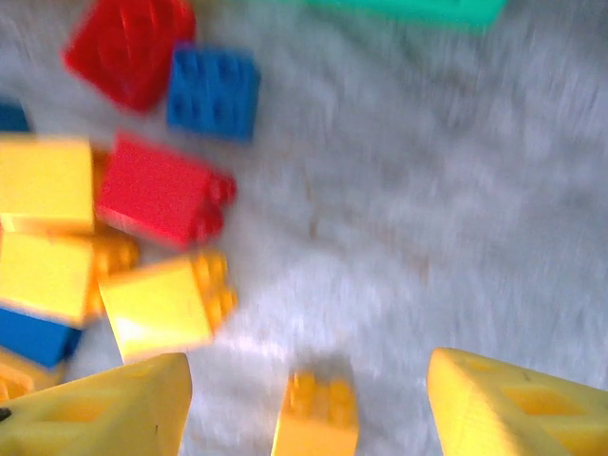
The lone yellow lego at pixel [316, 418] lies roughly 0.065 m from the fingertips.
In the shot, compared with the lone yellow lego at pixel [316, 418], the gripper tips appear higher.
